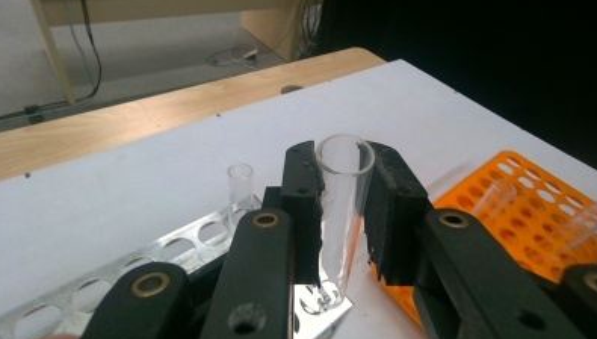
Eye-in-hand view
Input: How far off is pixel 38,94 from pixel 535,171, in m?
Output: It's about 1.864 m.
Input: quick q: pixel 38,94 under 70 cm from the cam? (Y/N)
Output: N
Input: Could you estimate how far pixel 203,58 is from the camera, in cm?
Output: 190.8 cm, roughly.
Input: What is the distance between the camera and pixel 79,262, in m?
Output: Roughly 0.258 m from the viewpoint.
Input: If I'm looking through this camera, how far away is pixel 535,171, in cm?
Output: 35.2 cm, roughly.
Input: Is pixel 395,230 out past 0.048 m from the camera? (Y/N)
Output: Y
